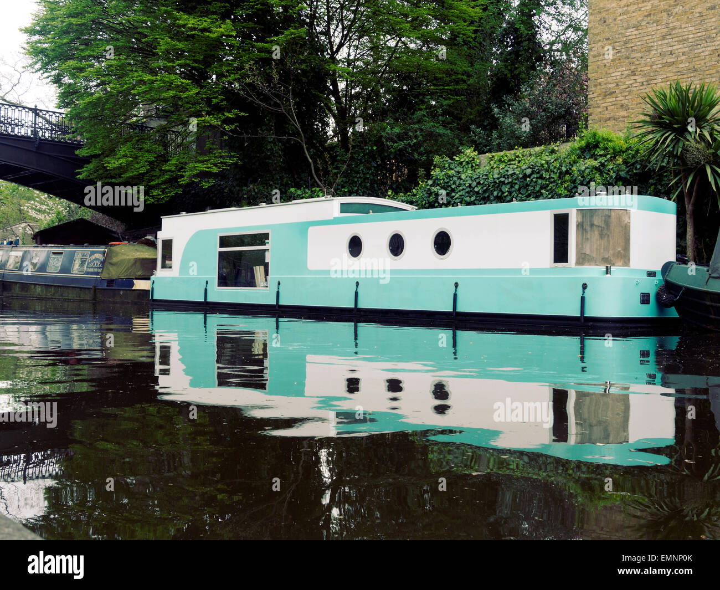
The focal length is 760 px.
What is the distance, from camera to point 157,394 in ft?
20.3

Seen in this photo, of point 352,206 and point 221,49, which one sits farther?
point 221,49

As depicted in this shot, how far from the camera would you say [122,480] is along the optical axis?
3.56m

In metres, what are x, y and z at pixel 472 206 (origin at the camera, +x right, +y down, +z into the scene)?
(2.22, -1.74, 14.95)

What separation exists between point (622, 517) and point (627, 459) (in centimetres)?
107

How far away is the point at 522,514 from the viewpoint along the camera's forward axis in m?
3.07

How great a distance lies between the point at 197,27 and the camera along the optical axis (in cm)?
2552

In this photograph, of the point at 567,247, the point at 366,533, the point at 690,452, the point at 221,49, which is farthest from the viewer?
the point at 221,49

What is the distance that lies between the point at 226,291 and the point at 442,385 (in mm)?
13899

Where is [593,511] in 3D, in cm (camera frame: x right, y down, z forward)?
(95, 88, 309)

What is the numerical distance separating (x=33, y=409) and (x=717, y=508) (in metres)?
4.44

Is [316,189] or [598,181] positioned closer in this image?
[598,181]

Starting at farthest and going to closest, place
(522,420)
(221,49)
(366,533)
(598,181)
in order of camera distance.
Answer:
(221,49), (598,181), (522,420), (366,533)

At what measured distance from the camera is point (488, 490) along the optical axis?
11.2 feet

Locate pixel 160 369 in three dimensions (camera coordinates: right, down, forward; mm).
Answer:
(-2077, 774, 7895)

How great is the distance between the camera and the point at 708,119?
49.6 ft

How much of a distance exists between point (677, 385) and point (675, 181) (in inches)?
386

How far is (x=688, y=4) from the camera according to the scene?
1848cm

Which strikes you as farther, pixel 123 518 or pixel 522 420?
pixel 522 420

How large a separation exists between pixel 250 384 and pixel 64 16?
2646 centimetres

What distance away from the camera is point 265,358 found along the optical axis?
8.91m
